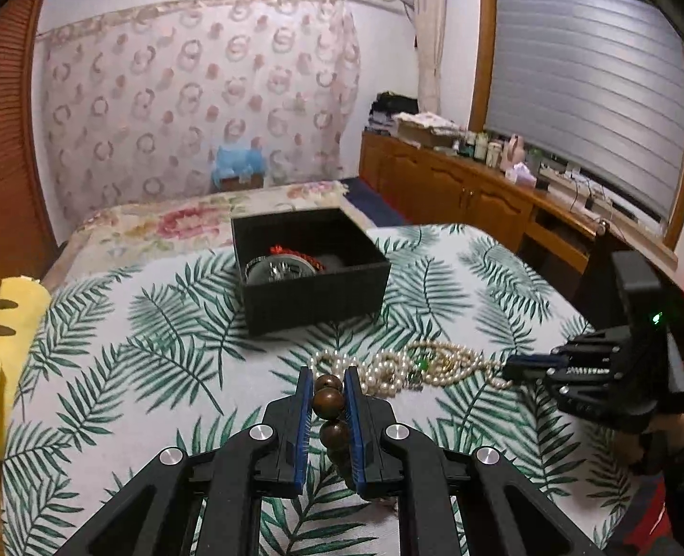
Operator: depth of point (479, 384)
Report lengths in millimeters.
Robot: 222 millimeters
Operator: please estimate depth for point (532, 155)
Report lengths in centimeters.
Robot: 131.6 centimeters
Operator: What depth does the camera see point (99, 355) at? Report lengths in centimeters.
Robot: 19.5 centimeters
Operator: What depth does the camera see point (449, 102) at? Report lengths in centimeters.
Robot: 181.6 centimeters
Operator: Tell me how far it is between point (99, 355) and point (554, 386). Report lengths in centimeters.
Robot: 39.4 centimeters
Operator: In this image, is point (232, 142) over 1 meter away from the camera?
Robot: yes
